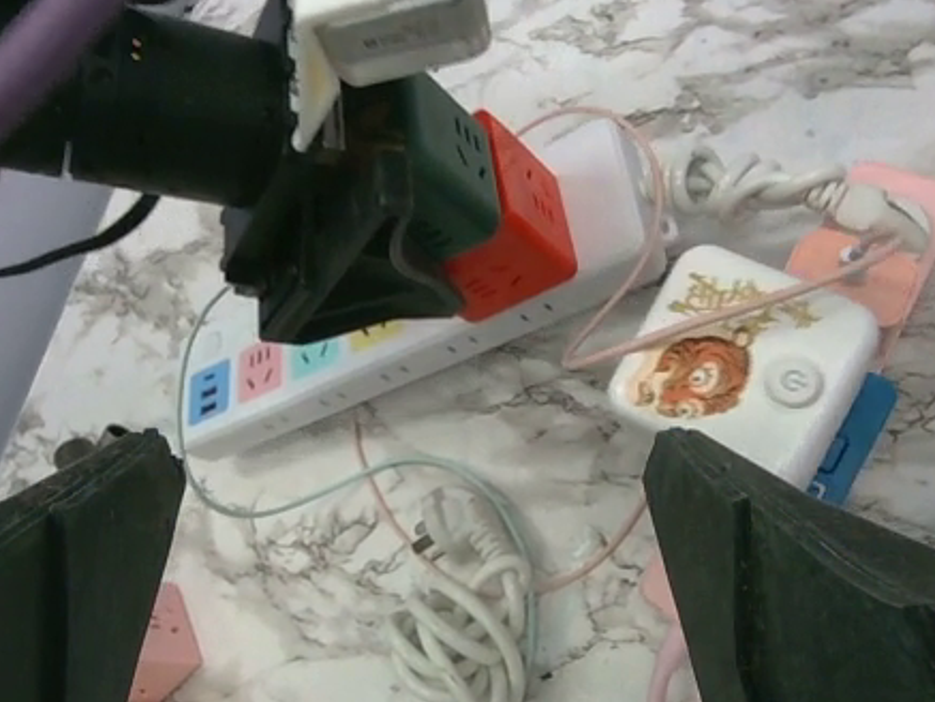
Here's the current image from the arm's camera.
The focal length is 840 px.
I want a half-size crop that includes the pink plug at (x=172, y=658). Which half do I discard, left or right? right
To come at the pink plug at (x=172, y=658) from its side facing the gripper, should you approach it from its left or right, in the camera's view? right
